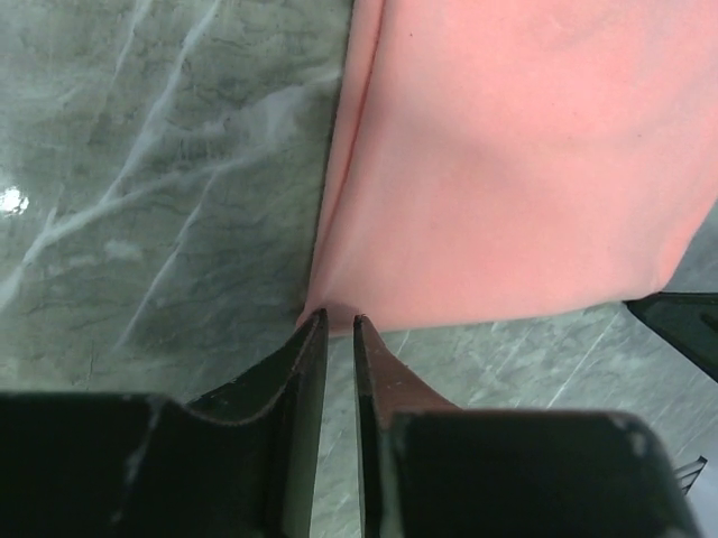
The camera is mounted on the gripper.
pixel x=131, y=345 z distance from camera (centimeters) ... 12.8
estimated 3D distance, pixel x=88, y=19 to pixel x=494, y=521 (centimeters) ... 11.6
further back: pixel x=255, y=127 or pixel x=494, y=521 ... pixel x=255, y=127
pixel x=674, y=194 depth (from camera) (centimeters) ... 21.8
